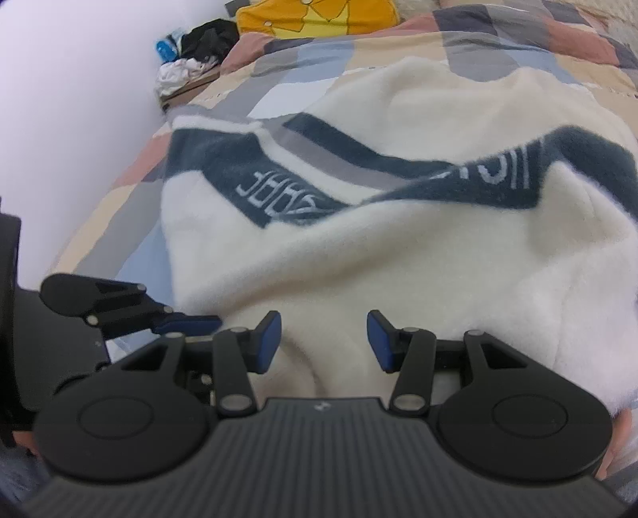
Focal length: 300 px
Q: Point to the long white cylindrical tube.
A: not in the image
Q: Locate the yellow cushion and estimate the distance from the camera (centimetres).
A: <314, 15>, 82.6 cm
